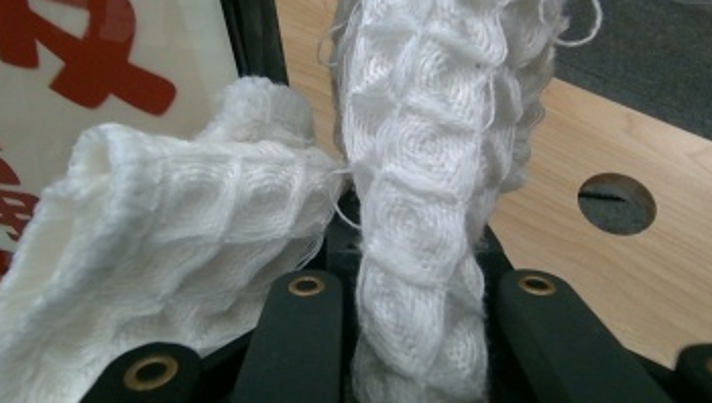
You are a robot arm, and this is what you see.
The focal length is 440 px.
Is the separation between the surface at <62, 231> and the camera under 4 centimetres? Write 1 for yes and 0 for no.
0
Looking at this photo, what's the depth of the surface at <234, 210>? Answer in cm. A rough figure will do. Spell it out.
Eight centimetres
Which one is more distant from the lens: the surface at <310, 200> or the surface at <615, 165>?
The surface at <615, 165>
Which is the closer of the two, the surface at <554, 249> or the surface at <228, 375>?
The surface at <228, 375>
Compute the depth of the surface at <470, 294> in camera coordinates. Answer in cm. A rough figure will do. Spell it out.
Seven centimetres
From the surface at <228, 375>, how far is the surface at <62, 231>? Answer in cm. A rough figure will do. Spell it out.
Four centimetres
